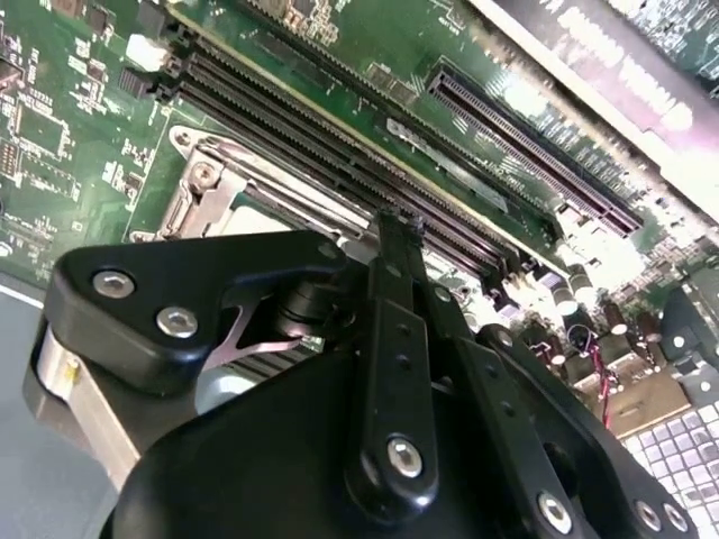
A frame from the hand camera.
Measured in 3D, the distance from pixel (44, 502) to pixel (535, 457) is 187 millimetres.
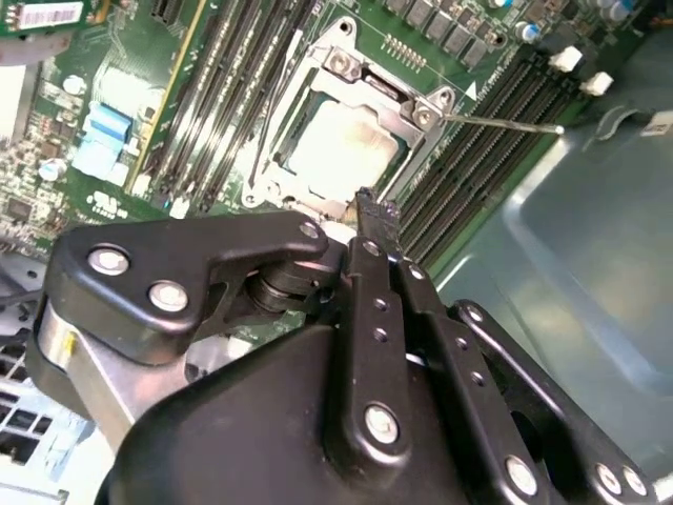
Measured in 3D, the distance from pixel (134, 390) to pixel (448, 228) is 196 millimetres.
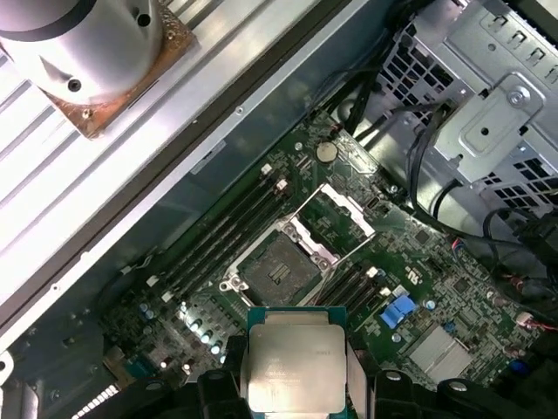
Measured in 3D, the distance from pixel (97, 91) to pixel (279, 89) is 227 millimetres.
